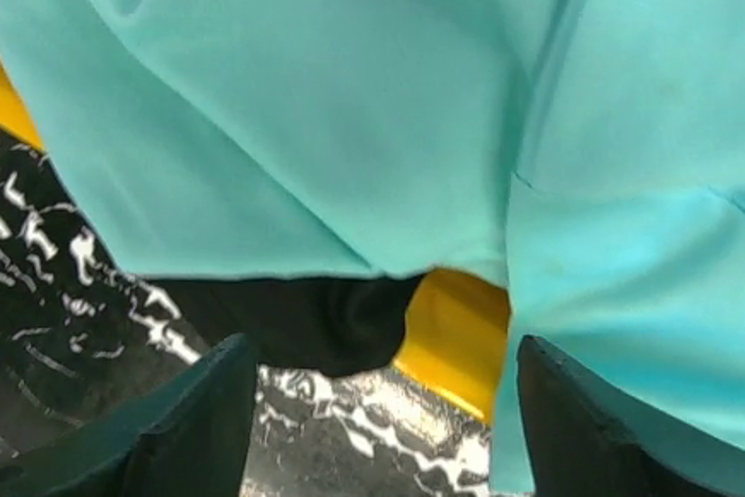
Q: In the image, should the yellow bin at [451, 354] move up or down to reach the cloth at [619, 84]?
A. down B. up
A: B
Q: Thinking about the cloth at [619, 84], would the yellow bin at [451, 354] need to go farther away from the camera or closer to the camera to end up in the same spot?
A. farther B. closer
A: B
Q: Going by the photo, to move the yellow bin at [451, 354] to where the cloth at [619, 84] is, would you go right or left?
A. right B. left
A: A
